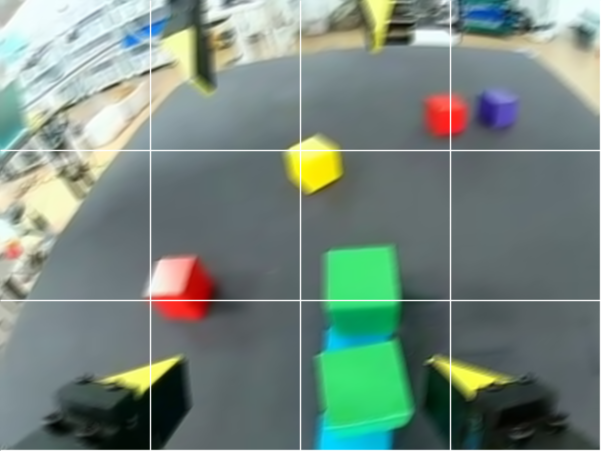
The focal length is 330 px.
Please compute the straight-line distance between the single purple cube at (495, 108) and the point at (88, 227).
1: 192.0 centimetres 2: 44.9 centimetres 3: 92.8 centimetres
2
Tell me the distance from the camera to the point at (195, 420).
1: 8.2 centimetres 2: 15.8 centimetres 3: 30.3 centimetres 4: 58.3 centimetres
2
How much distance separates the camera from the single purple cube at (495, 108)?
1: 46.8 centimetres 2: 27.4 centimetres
2
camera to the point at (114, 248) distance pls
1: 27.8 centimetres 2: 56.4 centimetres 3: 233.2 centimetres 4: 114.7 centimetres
1
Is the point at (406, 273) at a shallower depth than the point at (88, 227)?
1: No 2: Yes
2
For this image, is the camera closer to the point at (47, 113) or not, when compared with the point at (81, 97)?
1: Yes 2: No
1
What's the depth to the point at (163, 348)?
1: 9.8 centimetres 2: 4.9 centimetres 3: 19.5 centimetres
3
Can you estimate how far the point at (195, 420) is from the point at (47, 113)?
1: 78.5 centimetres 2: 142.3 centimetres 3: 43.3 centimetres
2
